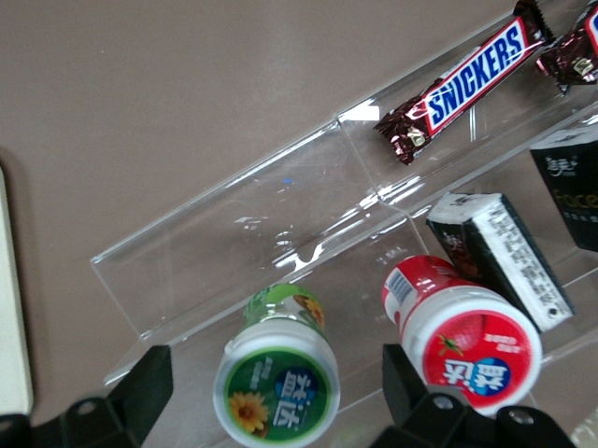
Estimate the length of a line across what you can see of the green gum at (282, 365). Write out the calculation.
True size: about 5.1 cm
Endpoints: (219, 365), (337, 365)
Size in the image = 337 - 219 = 118 px
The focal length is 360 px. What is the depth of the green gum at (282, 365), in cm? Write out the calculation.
Depth = focal length * true size / size in the image = 360 * 5.1 / 118 = 15.6 cm
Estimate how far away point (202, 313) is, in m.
0.324
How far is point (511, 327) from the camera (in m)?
0.148
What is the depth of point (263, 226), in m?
0.317
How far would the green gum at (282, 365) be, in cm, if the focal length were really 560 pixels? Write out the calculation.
Depth = focal length * true size / size in the image = 560 * 5.1 / 118 = 24.2 cm
